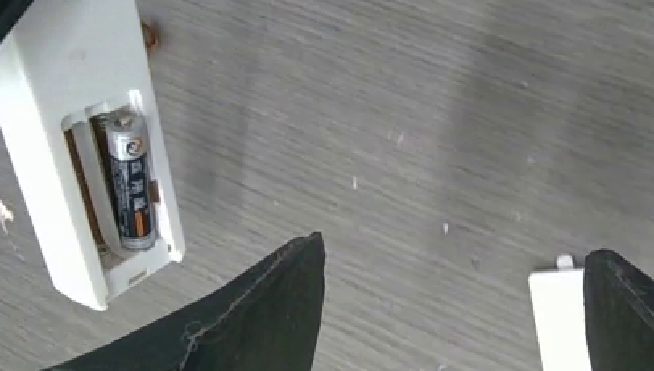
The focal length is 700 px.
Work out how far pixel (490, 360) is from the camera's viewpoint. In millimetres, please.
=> The picture puts pixel (490, 360) at a depth of 228 mm.
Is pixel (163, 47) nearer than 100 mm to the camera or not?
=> Nope.
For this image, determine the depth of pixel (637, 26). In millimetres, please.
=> The z-distance from the camera to pixel (637, 26) is 184 mm.
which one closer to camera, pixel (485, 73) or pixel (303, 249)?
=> From the camera's viewpoint, the closer of pixel (485, 73) and pixel (303, 249) is pixel (303, 249).
